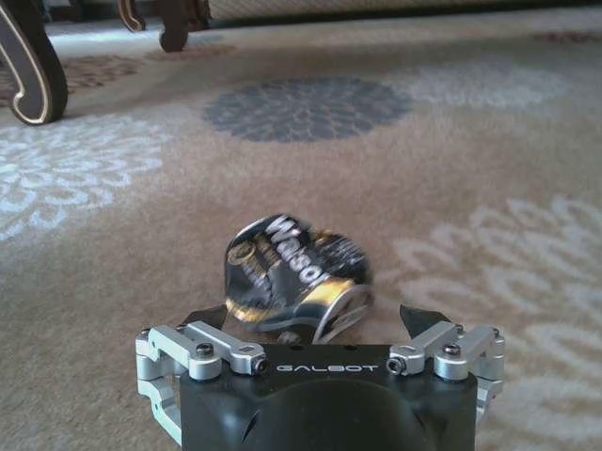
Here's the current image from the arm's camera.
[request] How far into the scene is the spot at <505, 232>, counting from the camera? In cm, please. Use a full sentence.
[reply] In this image, the depth of the spot at <505, 232> is roughly 32.4 centimetres.
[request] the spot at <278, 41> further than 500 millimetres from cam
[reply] yes
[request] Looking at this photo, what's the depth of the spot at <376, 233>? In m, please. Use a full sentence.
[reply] The depth of the spot at <376, 233> is 0.336 metres.
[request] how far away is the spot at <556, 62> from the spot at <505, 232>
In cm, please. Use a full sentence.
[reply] The estimated distance from the spot at <556, 62> to the spot at <505, 232> is 69.8 centimetres.
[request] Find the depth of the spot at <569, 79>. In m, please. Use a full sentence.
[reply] The distance between the lens and the spot at <569, 79> is 0.678 metres.
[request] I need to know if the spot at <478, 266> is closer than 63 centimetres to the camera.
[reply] yes
